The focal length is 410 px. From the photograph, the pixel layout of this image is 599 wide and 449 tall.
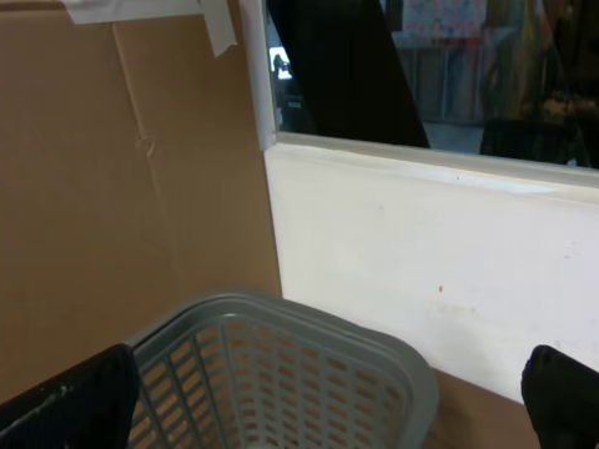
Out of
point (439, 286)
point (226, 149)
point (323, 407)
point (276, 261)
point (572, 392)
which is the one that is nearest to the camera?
point (572, 392)

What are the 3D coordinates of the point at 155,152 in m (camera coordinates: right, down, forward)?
(-0.202, -0.101, 0.584)

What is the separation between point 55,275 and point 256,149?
0.372m

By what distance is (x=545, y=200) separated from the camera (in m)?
0.486

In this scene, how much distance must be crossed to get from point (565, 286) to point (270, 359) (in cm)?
39.5

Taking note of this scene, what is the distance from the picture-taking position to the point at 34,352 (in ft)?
1.691

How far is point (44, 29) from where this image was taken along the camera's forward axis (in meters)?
0.451

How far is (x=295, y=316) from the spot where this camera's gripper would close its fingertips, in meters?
0.347

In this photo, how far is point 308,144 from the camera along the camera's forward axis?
0.732 metres

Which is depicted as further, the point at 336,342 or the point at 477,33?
the point at 477,33

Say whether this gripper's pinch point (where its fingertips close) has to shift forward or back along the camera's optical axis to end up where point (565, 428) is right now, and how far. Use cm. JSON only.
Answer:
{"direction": "back", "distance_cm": 1.9}

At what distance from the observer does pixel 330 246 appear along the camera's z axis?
0.747 metres

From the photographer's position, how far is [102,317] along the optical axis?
0.575 metres

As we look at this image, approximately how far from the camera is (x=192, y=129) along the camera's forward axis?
625 mm

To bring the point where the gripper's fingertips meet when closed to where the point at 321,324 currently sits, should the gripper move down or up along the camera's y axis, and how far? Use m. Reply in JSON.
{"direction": "down", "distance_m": 0.070}

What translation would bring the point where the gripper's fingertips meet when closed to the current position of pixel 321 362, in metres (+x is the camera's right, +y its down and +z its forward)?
(0.018, 0.114, 0.338)

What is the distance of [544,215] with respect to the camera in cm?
49.3

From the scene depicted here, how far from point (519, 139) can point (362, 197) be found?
24.6 centimetres

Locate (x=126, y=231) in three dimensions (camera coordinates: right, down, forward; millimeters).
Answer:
(-237, 10, 576)

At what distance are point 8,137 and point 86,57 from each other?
0.126 m

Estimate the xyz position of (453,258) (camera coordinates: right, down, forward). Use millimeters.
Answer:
(233, 52, 597)

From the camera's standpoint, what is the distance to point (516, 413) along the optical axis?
0.606m

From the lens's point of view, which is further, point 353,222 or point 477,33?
point 353,222

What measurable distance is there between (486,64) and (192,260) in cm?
52.3

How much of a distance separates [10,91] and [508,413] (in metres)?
0.781

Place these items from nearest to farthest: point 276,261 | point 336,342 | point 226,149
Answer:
point 336,342 < point 226,149 < point 276,261

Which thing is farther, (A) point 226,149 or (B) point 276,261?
(B) point 276,261
